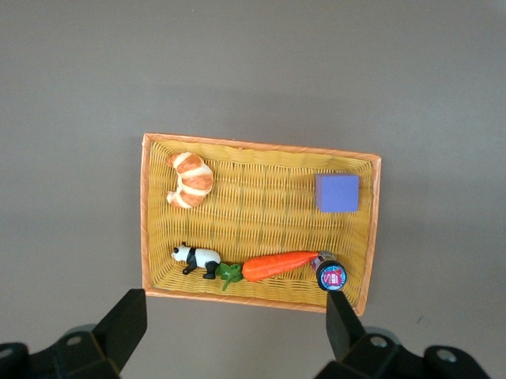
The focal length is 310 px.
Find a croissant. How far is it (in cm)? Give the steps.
Position in the image: (194, 173)
Opposite edges: (188, 152), (190, 207)
Span in pixels = √((190 − 188)² + (207 − 152)²) = 55 px
Physical span ≈ 9.5 cm
Distance = focal length × physical span / span in pixels = 310 × 9.5 / 55 = 53.5 cm
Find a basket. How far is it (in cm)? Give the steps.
Position in the image: (258, 211)
Opposite edges: (140, 213), (375, 235)
Span in pixels = √((375 − 140)² + (235 − 213)²) = 236 px
Physical span ≈ 39.8 cm
Distance = focal length × physical span / span in pixels = 310 × 39.8 / 236 = 52.3 cm
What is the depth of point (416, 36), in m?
0.533
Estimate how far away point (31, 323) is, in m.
0.617
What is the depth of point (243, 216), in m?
0.576
